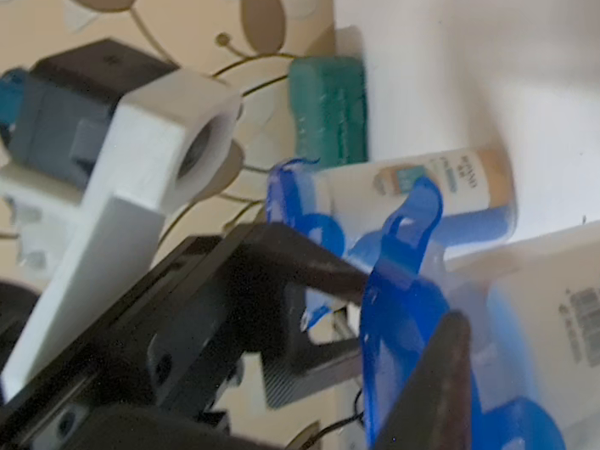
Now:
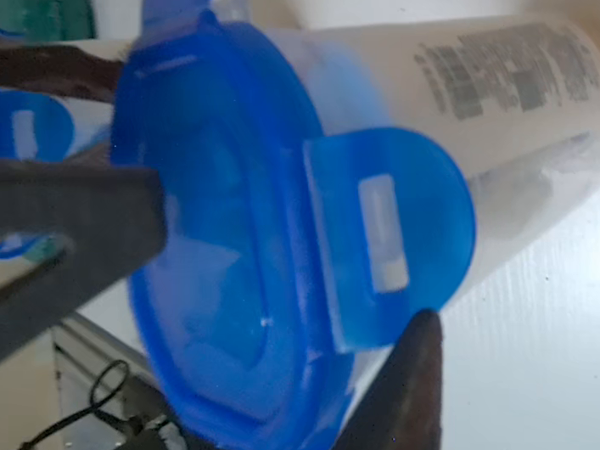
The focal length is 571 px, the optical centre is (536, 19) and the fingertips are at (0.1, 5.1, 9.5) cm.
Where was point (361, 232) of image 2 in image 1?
out of view
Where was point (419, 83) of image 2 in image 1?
[560, 335]
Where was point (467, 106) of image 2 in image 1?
out of view
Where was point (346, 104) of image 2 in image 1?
[505, 372]
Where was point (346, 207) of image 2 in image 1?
out of view
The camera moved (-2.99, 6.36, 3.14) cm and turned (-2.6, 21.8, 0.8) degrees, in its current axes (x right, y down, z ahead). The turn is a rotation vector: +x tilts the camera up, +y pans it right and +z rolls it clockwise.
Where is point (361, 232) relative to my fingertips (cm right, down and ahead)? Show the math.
In image 1: out of view, so can't triangulate
Depth by eye ≈ 10.9 cm
Right of the camera ≈ -3.4 cm
Down from the camera ≈ 3.8 cm
From the fingertips = (right, down, depth) − fingertips = (-3.4, 3.8, 10.9) − (0.1, 5.1, 9.5) = (-3.5, -1.3, 1.4) cm
If I closed now, would that point be between the fingertips? no
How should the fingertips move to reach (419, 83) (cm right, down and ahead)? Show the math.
In image 1: (560, 335)
Lens distortion: small, but non-square pixels can throw off triangulation
Depth by eye ≈ 13.9 cm
Right of the camera = (x − centre x) × depth ÷ focal length = (419 − 536) × 13.9 ÷ 571 = -2.8 cm
Down from the camera = (y − centre y) × depth ÷ focal length = (83 − 19) × 13.9 ÷ 571 = 1.6 cm
From the fingertips = (right, down, depth) − fingertips = (-2.8, 1.6, 13.9) − (0.1, 5.1, 9.5) = (-2.9, -3.5, 4.4) cm
If I closed now, would that point be between the fingertips? no
